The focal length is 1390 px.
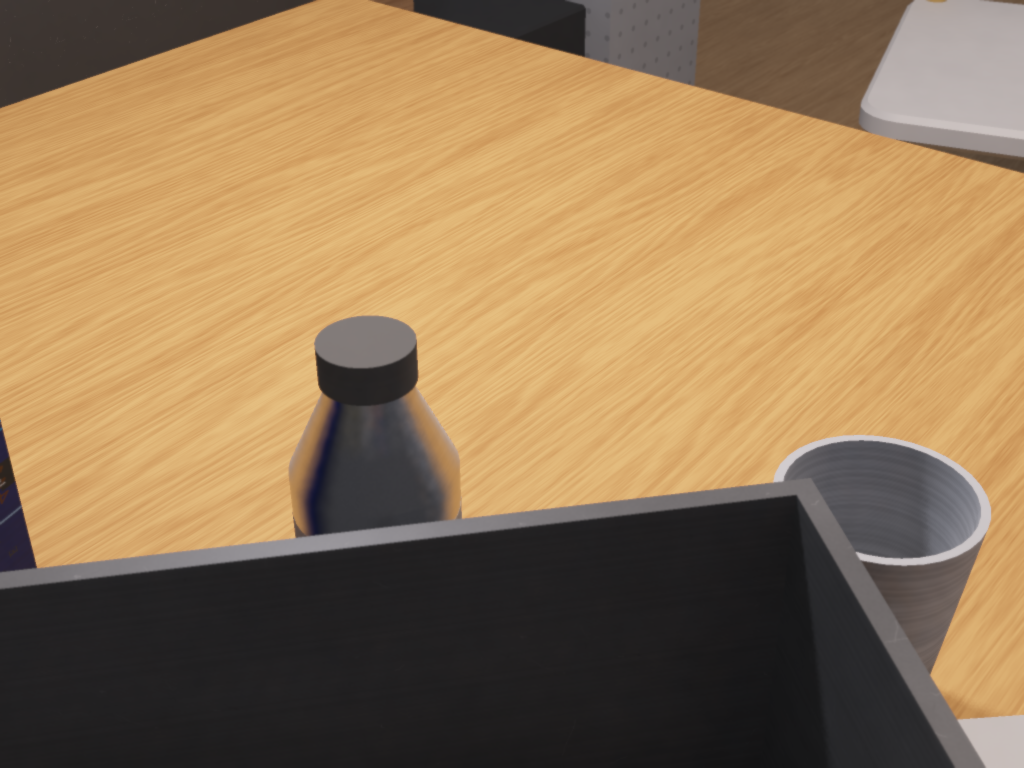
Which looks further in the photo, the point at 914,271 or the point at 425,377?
the point at 914,271

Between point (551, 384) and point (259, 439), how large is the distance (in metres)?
0.139

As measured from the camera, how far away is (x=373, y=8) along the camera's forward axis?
1133 mm

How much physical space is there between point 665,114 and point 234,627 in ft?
2.100

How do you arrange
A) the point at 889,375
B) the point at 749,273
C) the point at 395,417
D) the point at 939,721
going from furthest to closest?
the point at 749,273 → the point at 889,375 → the point at 395,417 → the point at 939,721

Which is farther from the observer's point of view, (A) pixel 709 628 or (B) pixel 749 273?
(B) pixel 749 273

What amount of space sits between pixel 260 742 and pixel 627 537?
0.123 meters

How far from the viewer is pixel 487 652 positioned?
1.310ft

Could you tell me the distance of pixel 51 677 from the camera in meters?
0.375

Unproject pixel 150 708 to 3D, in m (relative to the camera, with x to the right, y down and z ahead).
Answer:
(-0.101, 0.090, 0.388)

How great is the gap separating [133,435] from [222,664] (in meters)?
0.263

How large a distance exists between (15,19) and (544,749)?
716 millimetres

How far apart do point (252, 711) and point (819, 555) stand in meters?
0.165

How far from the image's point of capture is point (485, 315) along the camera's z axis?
713 mm

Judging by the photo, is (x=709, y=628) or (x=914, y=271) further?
(x=914, y=271)

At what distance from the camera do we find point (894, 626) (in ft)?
1.126

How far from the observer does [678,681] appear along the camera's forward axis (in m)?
0.420

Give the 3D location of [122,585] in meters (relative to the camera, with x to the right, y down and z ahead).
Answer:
(-0.102, 0.053, 0.363)

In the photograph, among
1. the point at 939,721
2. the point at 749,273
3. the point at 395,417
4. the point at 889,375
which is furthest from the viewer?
the point at 749,273

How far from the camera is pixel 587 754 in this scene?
430mm

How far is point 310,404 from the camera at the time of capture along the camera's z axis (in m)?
0.645

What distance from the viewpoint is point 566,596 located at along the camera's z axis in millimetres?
393

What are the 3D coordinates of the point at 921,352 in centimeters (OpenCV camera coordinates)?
(20.1, -1.5, 68.1)
